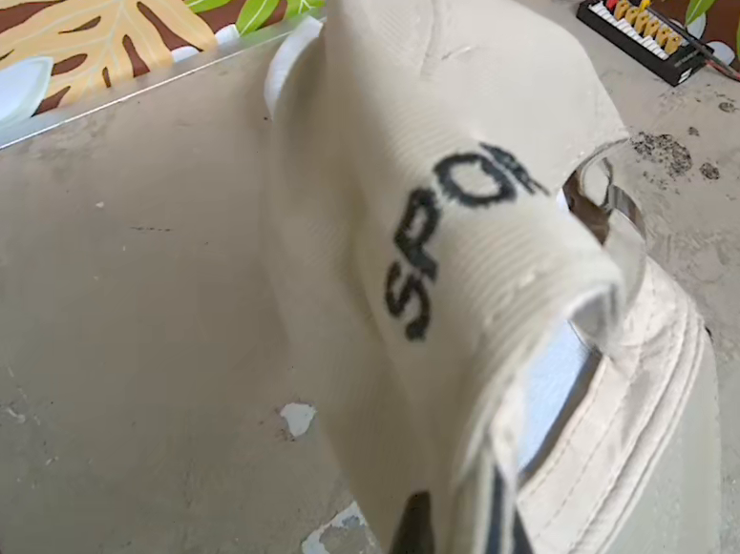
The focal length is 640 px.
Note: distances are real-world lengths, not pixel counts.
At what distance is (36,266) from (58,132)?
12.7 cm

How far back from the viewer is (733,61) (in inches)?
27.05

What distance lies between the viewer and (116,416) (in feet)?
1.45

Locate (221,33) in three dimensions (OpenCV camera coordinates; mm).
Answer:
(-147, -233, 654)

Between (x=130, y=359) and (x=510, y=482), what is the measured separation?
420 mm

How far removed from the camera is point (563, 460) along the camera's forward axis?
187 mm

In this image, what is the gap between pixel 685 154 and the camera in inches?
21.94

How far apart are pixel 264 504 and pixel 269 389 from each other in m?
0.07

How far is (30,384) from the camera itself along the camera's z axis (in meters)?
0.45

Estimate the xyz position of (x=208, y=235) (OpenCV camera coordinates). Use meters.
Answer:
(-0.117, -0.033, 0.511)

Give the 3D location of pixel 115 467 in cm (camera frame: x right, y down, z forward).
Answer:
(-14.4, 10.1, 42.6)

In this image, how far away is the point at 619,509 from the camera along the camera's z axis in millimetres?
184

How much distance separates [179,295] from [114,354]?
0.05 metres

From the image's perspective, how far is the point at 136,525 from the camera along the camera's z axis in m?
0.41

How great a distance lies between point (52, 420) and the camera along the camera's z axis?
0.44 m

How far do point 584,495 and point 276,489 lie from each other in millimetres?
264

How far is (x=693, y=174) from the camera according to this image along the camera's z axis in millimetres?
544
